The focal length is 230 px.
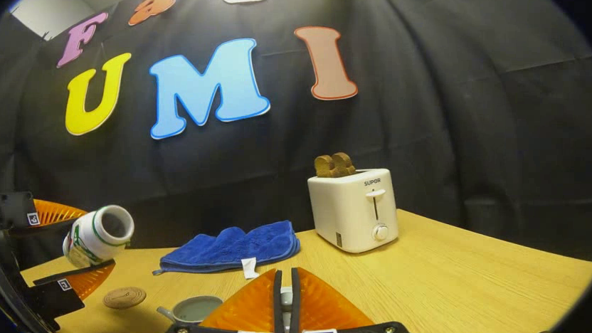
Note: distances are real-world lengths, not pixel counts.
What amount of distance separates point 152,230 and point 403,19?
1210 mm

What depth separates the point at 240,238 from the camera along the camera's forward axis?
1.651ft

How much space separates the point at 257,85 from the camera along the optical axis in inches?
25.81

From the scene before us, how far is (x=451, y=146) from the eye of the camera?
54.1 cm

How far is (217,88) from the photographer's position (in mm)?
636

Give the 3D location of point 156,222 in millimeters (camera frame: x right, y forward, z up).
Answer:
(-425, 579, -193)

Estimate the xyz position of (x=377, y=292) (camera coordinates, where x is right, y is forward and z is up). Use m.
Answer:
(0.111, 0.242, -0.187)

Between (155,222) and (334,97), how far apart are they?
0.718m

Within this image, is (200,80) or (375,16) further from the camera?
(375,16)

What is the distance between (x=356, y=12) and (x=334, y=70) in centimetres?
42.2

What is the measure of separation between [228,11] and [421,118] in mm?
852

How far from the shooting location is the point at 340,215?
1.334ft

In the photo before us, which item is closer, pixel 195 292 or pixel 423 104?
pixel 195 292

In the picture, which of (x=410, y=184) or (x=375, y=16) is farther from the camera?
(x=375, y=16)

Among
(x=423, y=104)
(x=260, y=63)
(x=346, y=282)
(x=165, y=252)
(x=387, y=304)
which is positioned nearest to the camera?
(x=387, y=304)

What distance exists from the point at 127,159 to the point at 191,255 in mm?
418

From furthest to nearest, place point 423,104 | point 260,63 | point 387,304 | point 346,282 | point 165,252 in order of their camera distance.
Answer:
point 260,63 → point 423,104 → point 165,252 → point 346,282 → point 387,304

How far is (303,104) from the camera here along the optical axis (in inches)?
26.53

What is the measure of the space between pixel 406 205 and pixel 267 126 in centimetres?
51.2

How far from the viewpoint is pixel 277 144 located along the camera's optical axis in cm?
65.0

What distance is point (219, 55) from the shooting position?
65.0cm

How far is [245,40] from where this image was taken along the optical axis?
0.672m

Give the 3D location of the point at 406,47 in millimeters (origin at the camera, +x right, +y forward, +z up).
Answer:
(396, 625, 474)
